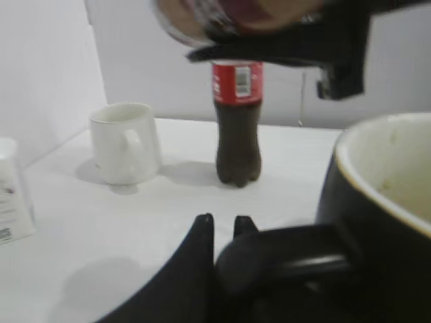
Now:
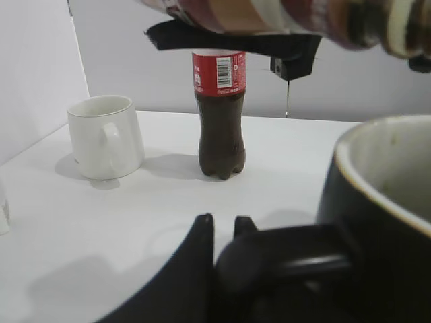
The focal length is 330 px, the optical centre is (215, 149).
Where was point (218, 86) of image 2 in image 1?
[237, 95]
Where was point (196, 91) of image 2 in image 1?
[216, 99]
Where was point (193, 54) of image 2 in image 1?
[213, 64]
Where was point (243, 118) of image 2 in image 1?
[260, 126]
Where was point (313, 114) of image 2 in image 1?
[329, 124]
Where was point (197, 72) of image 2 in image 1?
[216, 81]
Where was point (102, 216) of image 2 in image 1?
[121, 220]
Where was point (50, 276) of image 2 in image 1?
[72, 277]
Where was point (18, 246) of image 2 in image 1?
[41, 247]
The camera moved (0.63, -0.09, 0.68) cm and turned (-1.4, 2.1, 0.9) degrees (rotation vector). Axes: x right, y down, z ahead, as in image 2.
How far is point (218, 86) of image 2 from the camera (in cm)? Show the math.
Match in image 1: (237, 95)
Lens distortion: small
With the camera's turn undone = (237, 95) rotated by (1.4, -2.1, -0.9) degrees = (224, 87)
Disparity in x = 224 − 218 = 6 px, too small to triangulate
Estimated depth ≈ 37.4 cm
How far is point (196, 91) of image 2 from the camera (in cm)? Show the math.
Match in image 1: (216, 99)
Lens distortion: small
With the camera's turn undone = (216, 99) rotated by (1.4, -2.1, -0.9) degrees = (203, 91)
Disparity in x = 203 − 196 = 7 px, too small to triangulate
Estimated depth ≈ 38.9 cm
